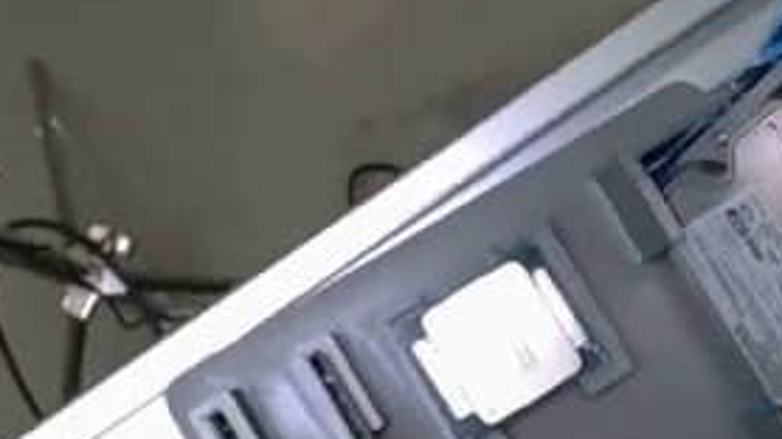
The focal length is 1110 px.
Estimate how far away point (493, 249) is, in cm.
36.4
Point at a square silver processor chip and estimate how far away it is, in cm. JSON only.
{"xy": [502, 341], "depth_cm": 35.4}
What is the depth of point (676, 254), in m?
0.352
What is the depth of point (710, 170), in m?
0.295
